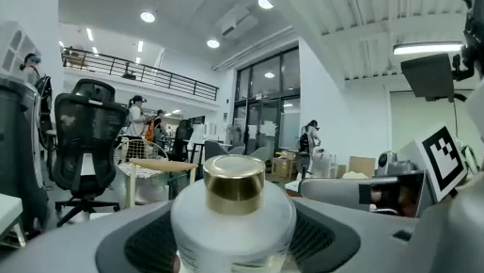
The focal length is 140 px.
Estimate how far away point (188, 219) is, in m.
0.06
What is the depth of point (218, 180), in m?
0.06
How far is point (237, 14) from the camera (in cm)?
408.9
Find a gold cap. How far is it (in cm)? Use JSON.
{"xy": [233, 179], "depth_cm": 5.5}
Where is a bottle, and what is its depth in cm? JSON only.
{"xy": [233, 224], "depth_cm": 5.6}
